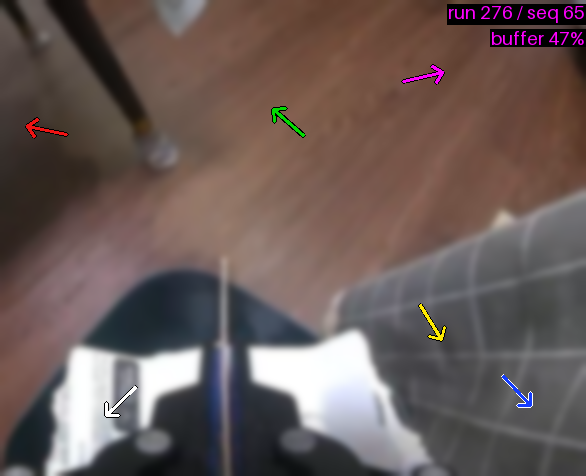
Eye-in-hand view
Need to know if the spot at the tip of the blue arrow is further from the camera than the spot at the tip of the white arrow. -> Yes
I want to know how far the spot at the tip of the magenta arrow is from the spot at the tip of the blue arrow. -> Approx. 0.850 meters
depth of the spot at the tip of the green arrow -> Approx. 0.771 meters
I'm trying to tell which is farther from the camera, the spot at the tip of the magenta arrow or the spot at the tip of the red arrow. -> The spot at the tip of the magenta arrow
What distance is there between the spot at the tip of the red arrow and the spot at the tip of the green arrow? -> Approx. 0.486 meters
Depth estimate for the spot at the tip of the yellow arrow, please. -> Approx. 0.240 meters
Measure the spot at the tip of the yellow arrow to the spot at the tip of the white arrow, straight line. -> Approx. 0.189 meters
